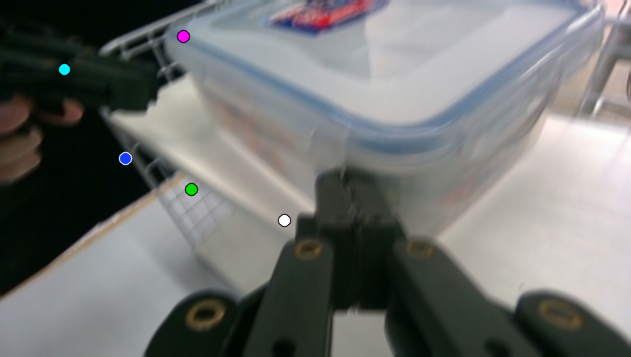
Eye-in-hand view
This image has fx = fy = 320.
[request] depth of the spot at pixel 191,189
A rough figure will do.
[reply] Around 51 cm.
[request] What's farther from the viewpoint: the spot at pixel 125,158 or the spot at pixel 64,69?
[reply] The spot at pixel 125,158.
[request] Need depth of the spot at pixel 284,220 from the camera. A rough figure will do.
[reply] Around 16 cm.
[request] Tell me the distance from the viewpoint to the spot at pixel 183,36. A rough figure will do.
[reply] Around 19 cm.
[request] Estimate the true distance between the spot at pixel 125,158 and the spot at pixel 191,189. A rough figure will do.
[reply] Around 87 cm.
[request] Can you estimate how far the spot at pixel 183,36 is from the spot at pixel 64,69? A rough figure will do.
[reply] Around 7 cm.
